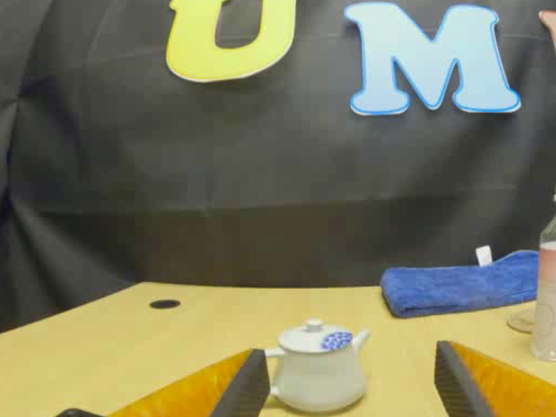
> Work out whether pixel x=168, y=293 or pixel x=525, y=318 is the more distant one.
Pixel x=168, y=293.
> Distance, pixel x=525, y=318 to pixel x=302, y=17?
My estimate is 32.6in.
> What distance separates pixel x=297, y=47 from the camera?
28.1in.
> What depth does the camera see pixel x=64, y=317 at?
The depth is 20.4in.
